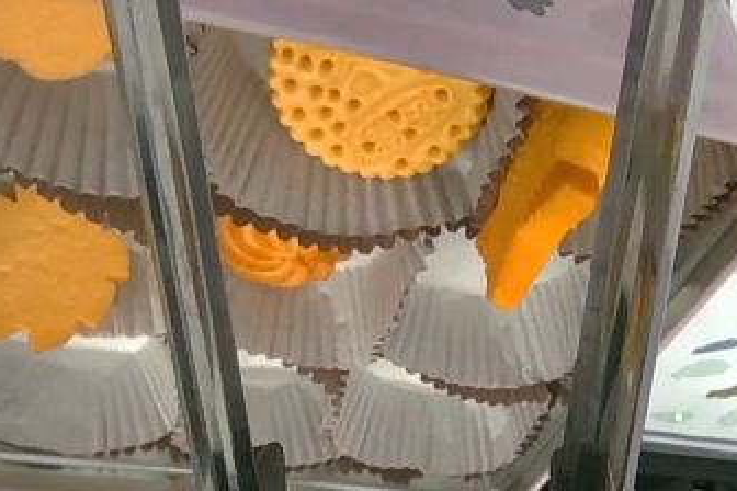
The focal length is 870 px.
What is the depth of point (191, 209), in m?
0.087
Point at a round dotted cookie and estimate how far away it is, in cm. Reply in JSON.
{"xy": [376, 108], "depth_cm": 18.5}
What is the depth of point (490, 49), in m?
0.140
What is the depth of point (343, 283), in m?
0.239
